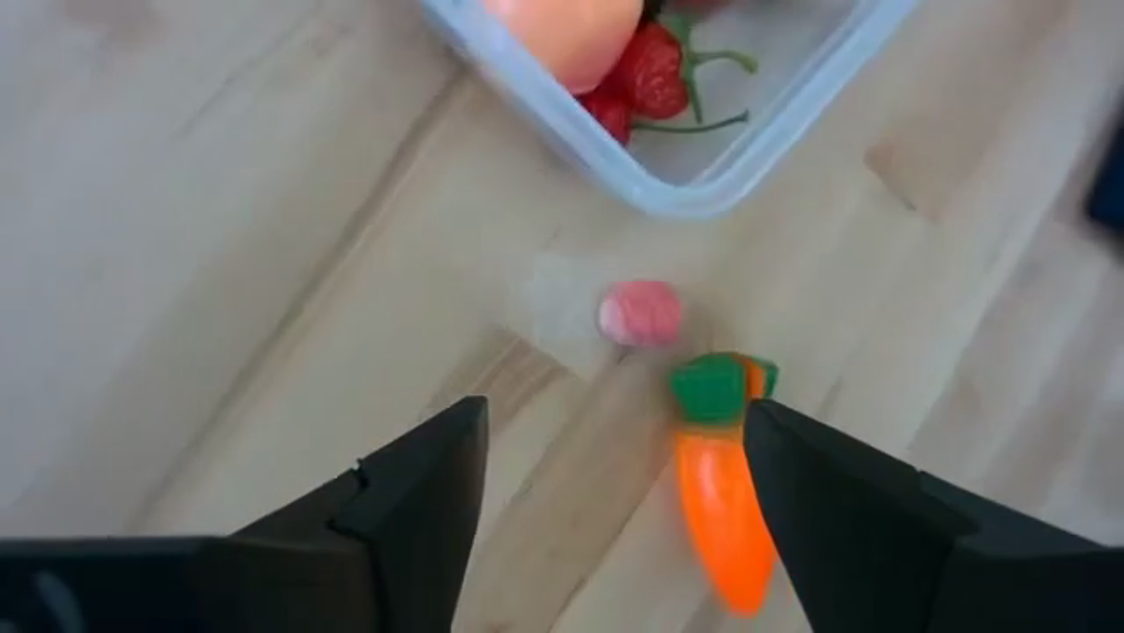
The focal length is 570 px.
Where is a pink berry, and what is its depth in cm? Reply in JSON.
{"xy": [641, 306], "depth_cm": 20.9}
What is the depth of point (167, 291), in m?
0.183
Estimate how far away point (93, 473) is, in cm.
17.8
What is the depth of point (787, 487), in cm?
8.9
